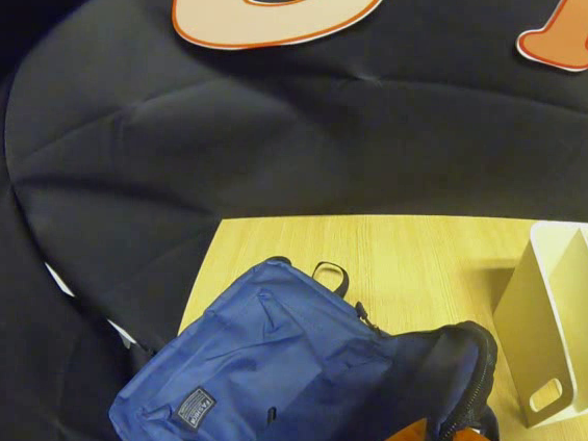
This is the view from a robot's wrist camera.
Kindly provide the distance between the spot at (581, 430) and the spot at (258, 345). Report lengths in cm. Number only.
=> 43.6
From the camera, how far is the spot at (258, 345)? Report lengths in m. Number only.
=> 0.343
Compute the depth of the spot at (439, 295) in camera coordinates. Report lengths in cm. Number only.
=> 46.7
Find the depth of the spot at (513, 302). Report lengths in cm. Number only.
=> 35.1
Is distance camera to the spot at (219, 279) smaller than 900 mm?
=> yes
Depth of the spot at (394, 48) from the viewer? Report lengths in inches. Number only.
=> 14.3
